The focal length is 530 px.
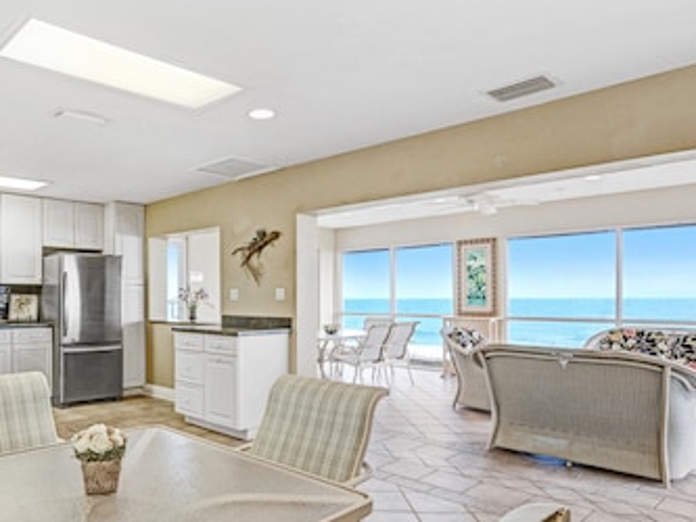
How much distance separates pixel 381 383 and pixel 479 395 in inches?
84.5

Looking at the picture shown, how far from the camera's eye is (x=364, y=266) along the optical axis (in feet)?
33.6

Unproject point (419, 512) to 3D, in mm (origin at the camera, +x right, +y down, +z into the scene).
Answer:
(364, 1401, 2988)

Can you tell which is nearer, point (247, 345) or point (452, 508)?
point (452, 508)

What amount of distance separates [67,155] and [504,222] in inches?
252

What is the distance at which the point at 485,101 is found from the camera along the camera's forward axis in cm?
347

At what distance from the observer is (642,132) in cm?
330

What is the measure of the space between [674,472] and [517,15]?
300 cm

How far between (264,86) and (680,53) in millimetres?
2005

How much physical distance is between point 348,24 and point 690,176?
558 centimetres

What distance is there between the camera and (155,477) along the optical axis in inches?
58.9

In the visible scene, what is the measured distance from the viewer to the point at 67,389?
5097 mm

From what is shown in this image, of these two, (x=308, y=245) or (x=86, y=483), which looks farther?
(x=308, y=245)

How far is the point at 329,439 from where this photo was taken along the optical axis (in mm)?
1954

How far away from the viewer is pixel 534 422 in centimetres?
413

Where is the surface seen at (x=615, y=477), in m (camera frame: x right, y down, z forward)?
(1.70, 1.45, 3.87)

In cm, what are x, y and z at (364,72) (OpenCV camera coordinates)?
(5, -96, 290)

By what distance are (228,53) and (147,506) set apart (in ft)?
6.72

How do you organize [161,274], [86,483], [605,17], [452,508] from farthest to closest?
[161,274] > [452,508] > [605,17] > [86,483]

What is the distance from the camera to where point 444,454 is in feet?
13.6

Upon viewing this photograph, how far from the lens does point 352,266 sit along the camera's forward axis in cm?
1040

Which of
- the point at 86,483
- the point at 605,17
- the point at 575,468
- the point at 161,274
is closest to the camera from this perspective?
the point at 86,483

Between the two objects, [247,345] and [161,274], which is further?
[161,274]
